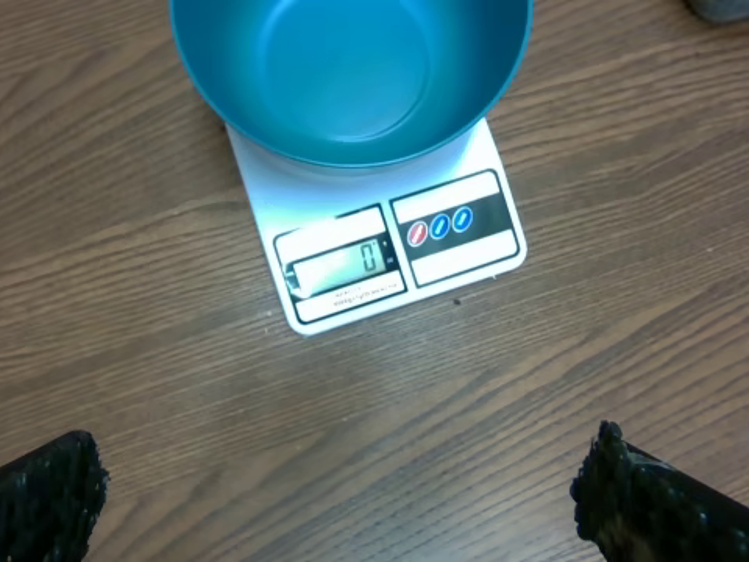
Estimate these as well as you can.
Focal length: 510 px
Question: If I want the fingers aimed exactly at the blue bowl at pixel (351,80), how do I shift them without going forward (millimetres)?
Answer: 1 millimeter right; 48 millimeters up.

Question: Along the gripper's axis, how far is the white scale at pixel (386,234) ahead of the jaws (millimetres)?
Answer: 214 millimeters.

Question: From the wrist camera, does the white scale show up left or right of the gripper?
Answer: Right.

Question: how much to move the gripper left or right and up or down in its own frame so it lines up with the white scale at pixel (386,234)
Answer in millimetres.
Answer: Shift 21 millimeters right and 36 millimeters down.

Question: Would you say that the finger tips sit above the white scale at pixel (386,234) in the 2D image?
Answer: No.

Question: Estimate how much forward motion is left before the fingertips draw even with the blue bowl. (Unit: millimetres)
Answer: 246 millimeters.

